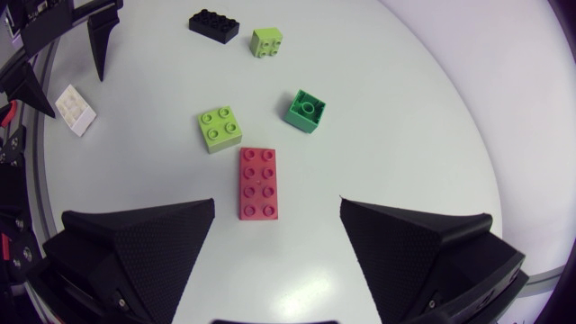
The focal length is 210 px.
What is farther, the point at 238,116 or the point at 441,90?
the point at 441,90

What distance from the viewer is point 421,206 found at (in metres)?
0.225

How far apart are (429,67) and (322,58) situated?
0.365m

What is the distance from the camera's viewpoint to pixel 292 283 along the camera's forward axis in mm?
155

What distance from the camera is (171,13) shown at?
0.230 m

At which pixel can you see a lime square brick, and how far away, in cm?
(220, 129), 16.8 cm

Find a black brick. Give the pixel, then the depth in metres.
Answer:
[214,25], 0.211 metres

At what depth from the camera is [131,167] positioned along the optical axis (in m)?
0.151

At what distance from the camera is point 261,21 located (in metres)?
0.265

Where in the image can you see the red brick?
(258, 184)

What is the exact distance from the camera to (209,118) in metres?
0.169

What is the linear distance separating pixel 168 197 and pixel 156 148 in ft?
0.154

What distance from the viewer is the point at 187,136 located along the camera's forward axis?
177 mm

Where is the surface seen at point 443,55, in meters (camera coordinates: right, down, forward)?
(0.494, -0.292, 0.422)

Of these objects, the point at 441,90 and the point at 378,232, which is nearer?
the point at 378,232

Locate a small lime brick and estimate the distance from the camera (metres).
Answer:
(268, 40), 0.212 metres

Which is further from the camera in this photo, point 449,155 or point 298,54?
point 449,155

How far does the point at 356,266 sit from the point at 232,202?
5.50 inches

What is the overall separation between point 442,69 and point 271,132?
59.7 centimetres

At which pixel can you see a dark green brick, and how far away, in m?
(306, 110), 0.206 m

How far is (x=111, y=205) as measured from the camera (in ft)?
0.436

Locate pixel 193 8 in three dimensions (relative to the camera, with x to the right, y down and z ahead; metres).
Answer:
(-0.137, -0.225, 0.243)

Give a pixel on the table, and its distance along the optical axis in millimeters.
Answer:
[387,107], 268 millimeters
